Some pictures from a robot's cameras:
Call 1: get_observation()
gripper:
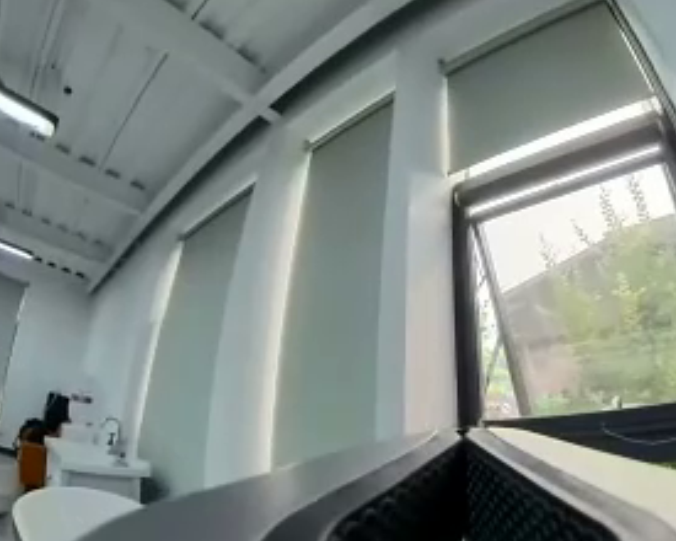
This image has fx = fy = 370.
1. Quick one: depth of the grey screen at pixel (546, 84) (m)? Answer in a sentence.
The grey screen at pixel (546, 84) is at a depth of 1.01m.
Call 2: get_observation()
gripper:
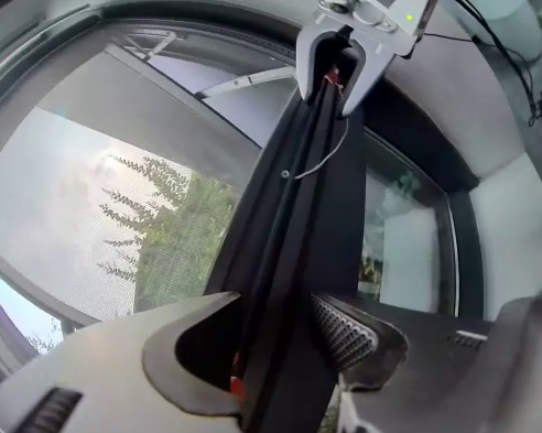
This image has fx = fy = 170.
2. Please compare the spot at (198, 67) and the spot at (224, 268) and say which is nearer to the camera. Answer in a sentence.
Comparing the spot at (198, 67) and the spot at (224, 268), the smaller distance from the camera belongs to the spot at (224, 268).
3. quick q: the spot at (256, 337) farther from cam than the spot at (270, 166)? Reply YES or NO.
NO.
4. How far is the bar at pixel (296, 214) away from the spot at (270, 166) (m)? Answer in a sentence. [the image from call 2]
The estimated distance from the spot at (270, 166) to the bar at pixel (296, 214) is 0.04m.
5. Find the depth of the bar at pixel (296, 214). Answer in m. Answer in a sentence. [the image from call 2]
Relative to the camera, the bar at pixel (296, 214) sits at a depth of 0.12m.
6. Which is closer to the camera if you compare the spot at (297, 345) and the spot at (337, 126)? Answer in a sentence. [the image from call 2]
When the spot at (297, 345) and the spot at (337, 126) are compared by distance to the camera, the closer is the spot at (297, 345).
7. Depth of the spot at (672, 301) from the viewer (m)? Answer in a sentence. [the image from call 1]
The spot at (672, 301) lies at roughly 0.78m from the camera.
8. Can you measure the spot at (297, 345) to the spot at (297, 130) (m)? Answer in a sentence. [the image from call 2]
The distance separating the spot at (297, 345) and the spot at (297, 130) is roughly 0.17m.
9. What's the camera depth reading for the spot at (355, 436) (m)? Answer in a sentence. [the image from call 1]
The range from the camera to the spot at (355, 436) is 1.20m.
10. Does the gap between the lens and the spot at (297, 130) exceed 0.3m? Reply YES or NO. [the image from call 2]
NO.
